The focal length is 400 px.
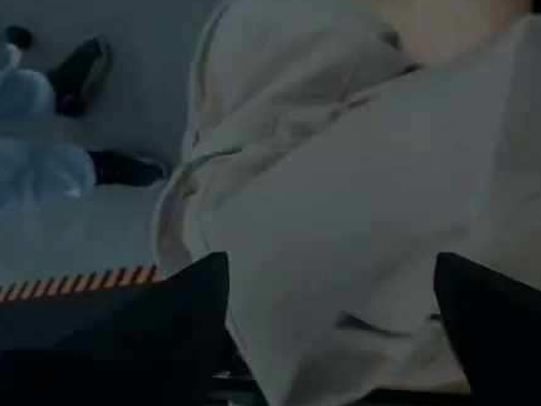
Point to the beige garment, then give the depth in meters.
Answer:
(392, 159), 0.126 meters

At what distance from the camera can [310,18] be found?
0.700 ft

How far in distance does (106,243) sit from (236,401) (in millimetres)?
1217

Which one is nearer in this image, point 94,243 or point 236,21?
point 236,21

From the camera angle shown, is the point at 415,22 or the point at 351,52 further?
the point at 415,22

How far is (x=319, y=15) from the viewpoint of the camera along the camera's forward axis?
21.2cm

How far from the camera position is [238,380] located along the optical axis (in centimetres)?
36.1

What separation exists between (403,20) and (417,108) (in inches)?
6.86

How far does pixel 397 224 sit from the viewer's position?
123mm

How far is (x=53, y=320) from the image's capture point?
5.277 feet

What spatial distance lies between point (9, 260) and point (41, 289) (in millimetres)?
194

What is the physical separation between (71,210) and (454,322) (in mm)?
1583

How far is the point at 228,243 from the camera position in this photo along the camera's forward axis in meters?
0.130

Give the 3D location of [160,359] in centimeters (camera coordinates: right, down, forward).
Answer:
(-1.7, 2.5, 6.5)

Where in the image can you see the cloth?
[317,333]

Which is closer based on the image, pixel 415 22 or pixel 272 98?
pixel 272 98

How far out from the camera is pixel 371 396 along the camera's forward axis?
315mm

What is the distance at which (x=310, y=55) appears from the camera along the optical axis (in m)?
0.206

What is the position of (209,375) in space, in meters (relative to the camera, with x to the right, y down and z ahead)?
(-0.013, 0.037, 0.088)
